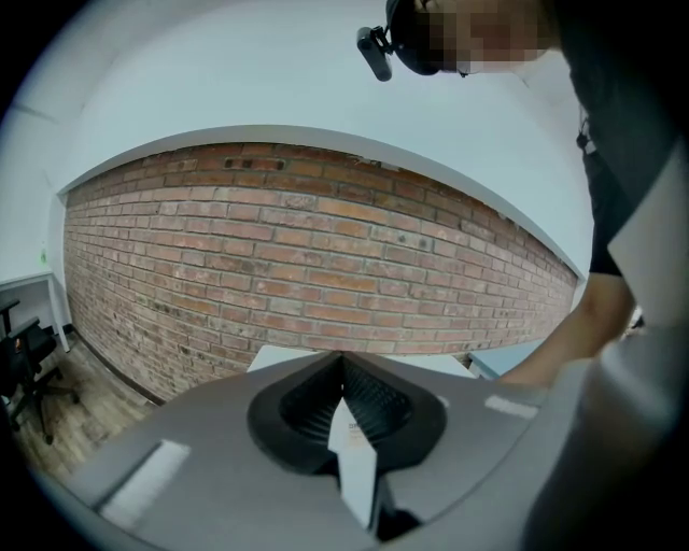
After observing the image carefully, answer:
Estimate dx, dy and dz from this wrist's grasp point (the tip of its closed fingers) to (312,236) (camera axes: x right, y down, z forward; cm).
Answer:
(-10.6, -17.4, 39.3)

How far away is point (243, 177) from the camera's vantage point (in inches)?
17.62

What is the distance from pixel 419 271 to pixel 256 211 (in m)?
0.596

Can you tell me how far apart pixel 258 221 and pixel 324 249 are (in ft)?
0.768

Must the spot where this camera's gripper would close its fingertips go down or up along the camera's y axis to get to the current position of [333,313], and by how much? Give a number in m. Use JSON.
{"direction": "down", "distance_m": 0.082}

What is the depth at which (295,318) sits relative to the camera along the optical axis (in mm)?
534

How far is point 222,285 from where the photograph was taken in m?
0.490

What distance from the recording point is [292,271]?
0.511 m

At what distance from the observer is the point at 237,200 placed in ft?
1.501

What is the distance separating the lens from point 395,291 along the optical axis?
559 mm

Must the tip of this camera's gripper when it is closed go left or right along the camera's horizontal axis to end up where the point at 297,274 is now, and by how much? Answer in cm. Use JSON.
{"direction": "left", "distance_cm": 15.7}

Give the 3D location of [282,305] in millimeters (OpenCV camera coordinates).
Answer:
(-205, 104, 522)

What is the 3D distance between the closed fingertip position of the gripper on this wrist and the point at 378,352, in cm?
55.5

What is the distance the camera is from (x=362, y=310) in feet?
1.822

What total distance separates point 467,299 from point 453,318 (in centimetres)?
10.3

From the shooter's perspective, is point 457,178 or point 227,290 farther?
point 227,290

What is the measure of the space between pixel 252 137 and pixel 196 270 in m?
0.488

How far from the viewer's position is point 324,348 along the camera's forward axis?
1.839 ft

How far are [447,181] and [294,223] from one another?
1.746 feet

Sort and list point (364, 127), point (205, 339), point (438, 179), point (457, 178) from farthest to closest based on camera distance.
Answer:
point (205, 339), point (438, 179), point (457, 178), point (364, 127)

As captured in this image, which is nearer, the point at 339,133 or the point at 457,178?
the point at 339,133

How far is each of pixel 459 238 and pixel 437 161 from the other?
1.060 ft

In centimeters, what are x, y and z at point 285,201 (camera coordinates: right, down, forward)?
(-18.4, -23.2, 47.8)

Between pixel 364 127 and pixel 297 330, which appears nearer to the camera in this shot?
pixel 364 127

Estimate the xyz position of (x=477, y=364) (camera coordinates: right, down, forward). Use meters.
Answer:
(0.647, 0.437, 0.594)

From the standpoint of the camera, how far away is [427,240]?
1.792ft

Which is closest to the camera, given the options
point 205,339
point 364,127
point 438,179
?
point 364,127
